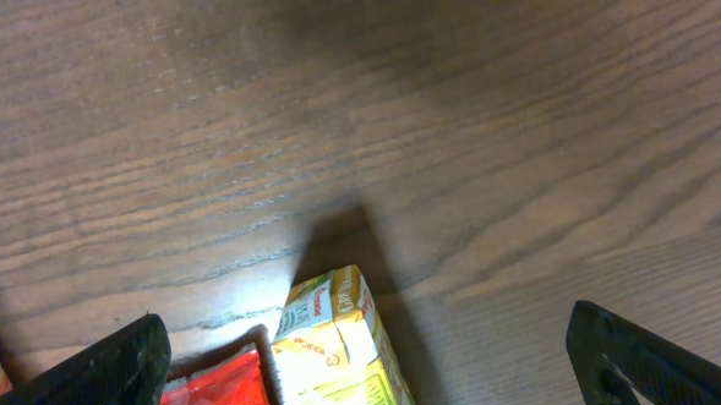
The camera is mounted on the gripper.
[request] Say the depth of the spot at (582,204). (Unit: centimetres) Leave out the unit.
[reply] 20
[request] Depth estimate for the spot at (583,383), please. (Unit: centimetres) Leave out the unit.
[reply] 9
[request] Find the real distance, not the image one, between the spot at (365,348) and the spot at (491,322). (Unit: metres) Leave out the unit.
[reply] 0.09
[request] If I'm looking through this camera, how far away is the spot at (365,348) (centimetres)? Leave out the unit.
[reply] 15
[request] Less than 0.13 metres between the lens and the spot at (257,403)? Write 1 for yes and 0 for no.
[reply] 0
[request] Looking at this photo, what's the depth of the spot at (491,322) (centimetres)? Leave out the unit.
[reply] 21
